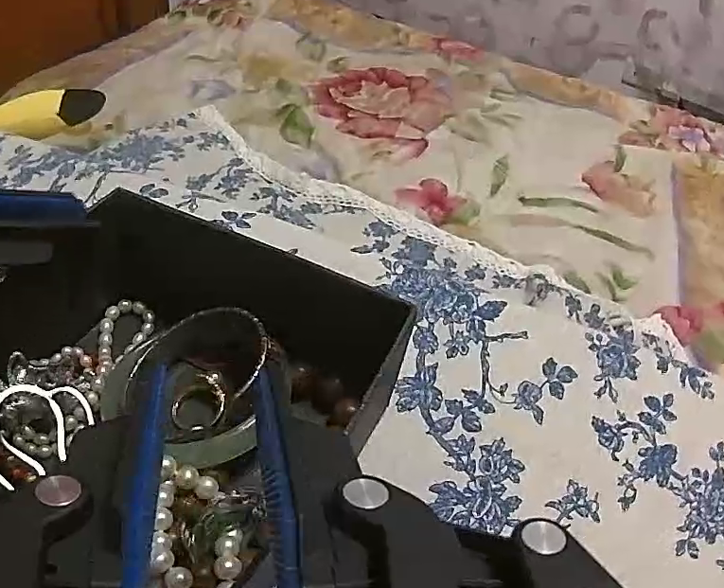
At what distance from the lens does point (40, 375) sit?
19.4 cm

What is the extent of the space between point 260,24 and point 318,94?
11.15 inches

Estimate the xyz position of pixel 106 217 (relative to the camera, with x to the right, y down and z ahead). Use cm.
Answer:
(-9.9, -2.9, 21.1)

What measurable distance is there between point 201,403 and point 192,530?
6.1 centimetres

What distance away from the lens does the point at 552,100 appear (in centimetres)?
108.6

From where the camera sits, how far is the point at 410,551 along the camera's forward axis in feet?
0.239

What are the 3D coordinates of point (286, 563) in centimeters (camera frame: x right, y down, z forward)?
(-0.8, 3.7, 7.4)

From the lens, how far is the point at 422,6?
183.2 centimetres

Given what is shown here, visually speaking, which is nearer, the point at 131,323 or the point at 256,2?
the point at 131,323

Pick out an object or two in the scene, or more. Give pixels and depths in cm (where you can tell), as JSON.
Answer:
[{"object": "pearls", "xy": [180, 583], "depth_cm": 14.7}, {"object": "black jewelry box", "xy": [390, 345]}, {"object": "green pendant", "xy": [214, 529], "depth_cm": 16.3}]

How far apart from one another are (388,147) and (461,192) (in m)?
0.147

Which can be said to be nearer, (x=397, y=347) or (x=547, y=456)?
(x=397, y=347)

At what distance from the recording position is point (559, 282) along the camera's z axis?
0.693 metres

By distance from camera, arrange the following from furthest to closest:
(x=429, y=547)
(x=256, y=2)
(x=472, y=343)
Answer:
(x=256, y=2) > (x=472, y=343) > (x=429, y=547)

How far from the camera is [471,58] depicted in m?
1.180

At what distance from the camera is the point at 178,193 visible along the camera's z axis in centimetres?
30.9

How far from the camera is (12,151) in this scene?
322 millimetres

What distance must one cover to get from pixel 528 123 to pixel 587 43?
0.993m
